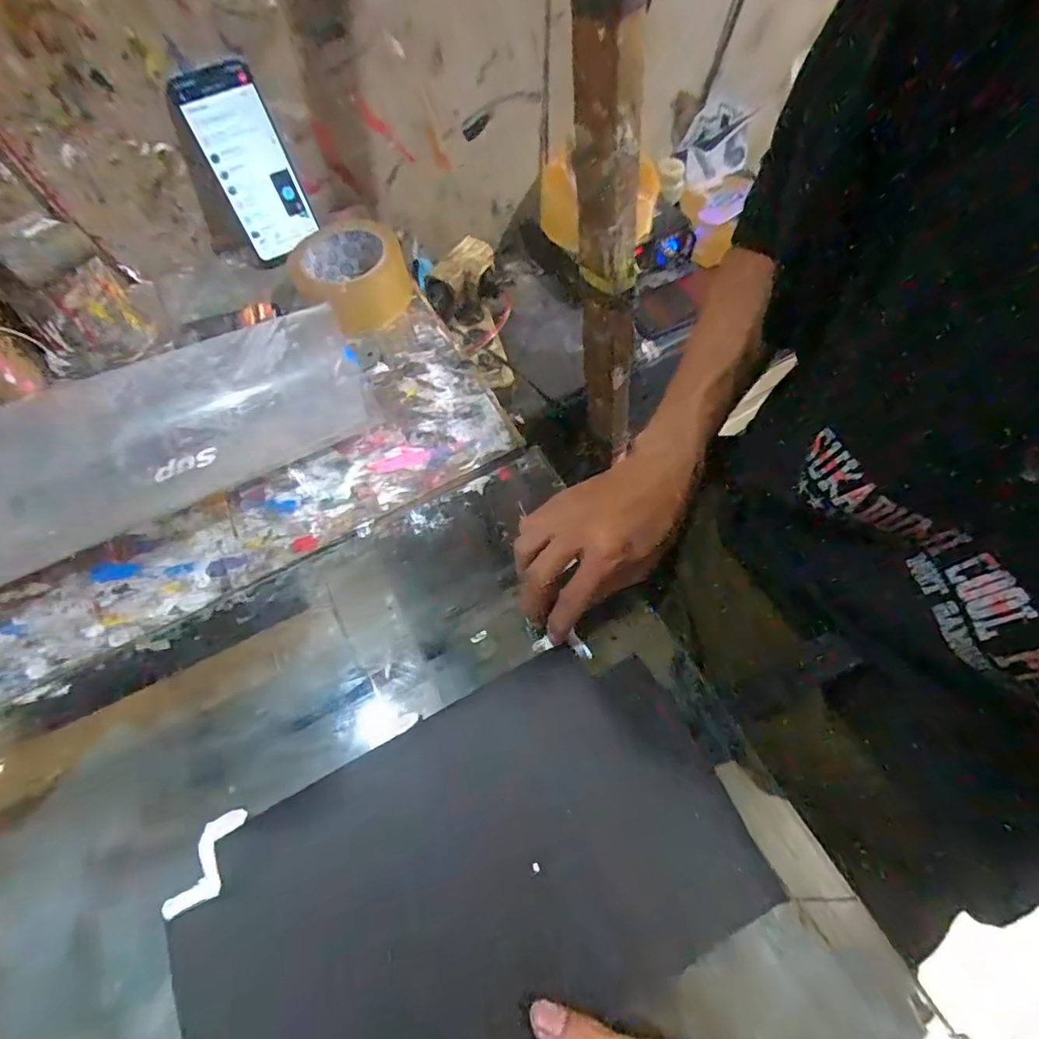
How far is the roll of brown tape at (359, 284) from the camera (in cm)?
53.4
